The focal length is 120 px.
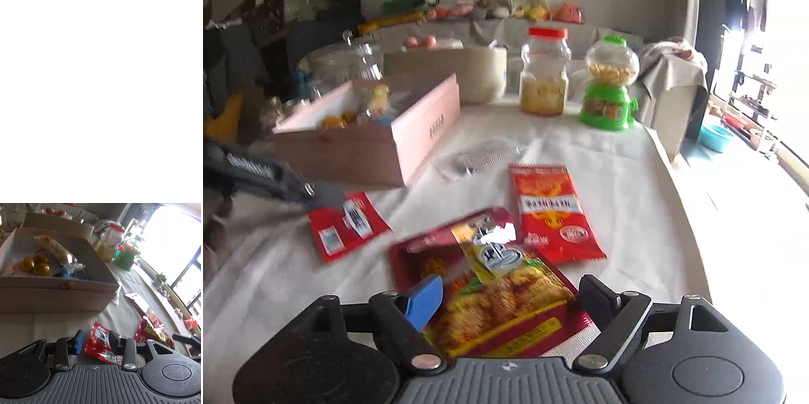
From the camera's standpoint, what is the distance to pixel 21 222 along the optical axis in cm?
83.2

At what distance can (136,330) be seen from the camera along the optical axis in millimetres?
231

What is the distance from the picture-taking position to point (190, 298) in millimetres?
2158

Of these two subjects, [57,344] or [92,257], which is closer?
[57,344]

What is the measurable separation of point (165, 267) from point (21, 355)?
10.610 ft

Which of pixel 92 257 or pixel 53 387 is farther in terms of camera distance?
pixel 92 257

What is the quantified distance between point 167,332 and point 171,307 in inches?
89.32

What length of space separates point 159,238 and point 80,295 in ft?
11.089

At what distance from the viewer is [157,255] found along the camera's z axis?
2.721 metres

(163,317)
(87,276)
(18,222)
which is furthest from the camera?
(18,222)

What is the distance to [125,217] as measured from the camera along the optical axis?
159.7 cm

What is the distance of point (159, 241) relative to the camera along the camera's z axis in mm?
2549

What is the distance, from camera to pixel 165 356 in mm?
65

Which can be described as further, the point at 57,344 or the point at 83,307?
the point at 83,307

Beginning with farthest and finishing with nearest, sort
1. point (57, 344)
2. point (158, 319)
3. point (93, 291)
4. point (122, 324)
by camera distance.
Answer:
point (158, 319), point (122, 324), point (93, 291), point (57, 344)

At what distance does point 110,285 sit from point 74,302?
0.059 meters

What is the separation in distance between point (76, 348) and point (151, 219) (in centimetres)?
346.3

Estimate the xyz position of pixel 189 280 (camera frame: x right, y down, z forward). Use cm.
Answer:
(216.6, -55.7, 212.8)

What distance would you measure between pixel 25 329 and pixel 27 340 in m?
0.017

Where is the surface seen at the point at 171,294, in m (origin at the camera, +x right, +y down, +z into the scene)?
(1.694, -0.204, 2.371)

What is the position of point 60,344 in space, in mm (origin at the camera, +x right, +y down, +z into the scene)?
(-32, 33, 86)

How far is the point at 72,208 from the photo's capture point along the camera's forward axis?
1.362 m

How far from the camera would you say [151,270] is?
2.825 meters
